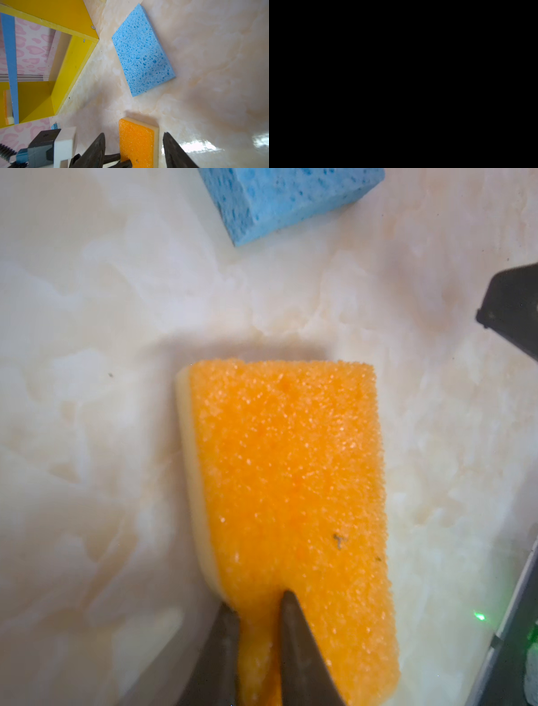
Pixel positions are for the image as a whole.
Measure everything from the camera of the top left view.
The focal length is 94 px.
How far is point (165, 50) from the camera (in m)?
0.135
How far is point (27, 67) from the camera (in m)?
0.630
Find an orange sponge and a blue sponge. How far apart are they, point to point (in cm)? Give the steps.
Orange sponge: at (136, 144), depth ~ 15.0 cm
Blue sponge: at (142, 53), depth ~ 14.2 cm
Difference in the image plane ~ 13.3 cm
Depth difference = 15.0 - 14.2 = 0.8 cm
Distance = sqrt(difference in the image plane**2 + depth difference**2) = sqrt(13.3**2 + 0.8**2) = 13.3 cm
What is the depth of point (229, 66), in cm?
9.7
